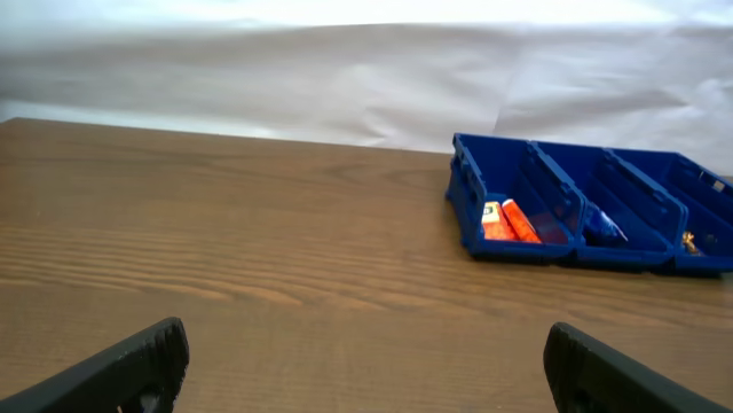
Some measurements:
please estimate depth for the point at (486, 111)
roughly 57.8 cm
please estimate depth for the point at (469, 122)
roughly 58.8 cm
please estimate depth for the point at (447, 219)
roughly 45.4 cm
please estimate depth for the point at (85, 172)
roughly 47.9 cm
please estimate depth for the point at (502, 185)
roughly 50.4 cm
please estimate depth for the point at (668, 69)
roughly 53.9 cm
